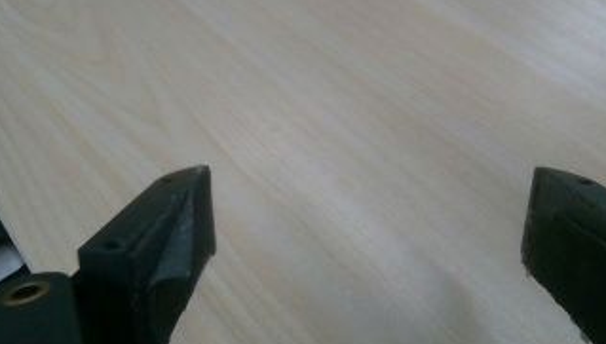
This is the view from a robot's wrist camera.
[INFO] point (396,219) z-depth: 0.142 metres
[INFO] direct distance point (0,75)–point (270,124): 0.127 metres
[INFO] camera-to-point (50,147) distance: 0.170 metres
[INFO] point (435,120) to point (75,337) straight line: 0.140 metres
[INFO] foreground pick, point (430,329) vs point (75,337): Point (75,337)
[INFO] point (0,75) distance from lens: 0.191 metres
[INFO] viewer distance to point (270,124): 0.166 metres
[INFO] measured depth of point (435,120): 0.160 metres
